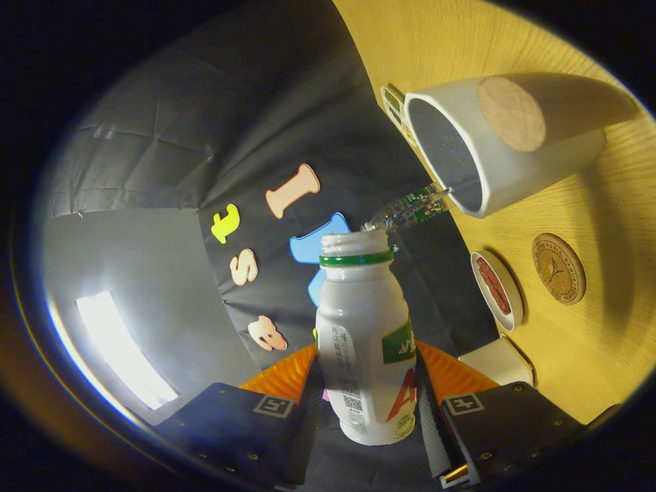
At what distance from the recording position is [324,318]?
10.2 centimetres

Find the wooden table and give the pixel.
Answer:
(626, 225)

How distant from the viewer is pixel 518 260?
218 millimetres

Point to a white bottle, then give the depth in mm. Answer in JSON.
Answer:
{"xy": [366, 342], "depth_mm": 91}

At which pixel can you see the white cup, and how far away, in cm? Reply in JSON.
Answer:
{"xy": [495, 156], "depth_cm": 6.1}

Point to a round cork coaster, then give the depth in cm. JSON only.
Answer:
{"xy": [557, 268], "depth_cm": 12.3}

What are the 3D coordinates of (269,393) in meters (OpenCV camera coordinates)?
(-0.030, 0.072, 0.075)

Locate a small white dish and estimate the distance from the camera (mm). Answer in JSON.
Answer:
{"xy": [497, 291], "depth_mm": 291}

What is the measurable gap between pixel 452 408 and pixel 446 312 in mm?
719

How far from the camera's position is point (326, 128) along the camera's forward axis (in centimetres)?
85.3

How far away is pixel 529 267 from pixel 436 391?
23.8cm

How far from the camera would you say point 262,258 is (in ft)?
3.393

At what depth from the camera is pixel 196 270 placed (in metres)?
1.392

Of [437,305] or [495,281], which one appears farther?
[437,305]

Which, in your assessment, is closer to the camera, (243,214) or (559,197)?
(559,197)

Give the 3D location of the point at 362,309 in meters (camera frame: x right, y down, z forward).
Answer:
(0.015, 0.032, 0.094)

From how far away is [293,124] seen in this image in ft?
2.921

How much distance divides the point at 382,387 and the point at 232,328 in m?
1.377

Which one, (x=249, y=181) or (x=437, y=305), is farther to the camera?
(x=249, y=181)

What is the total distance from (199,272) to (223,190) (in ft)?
2.188

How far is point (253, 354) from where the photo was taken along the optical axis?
1.123 meters

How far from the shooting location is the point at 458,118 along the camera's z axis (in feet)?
0.203

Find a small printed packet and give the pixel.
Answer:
(394, 109)
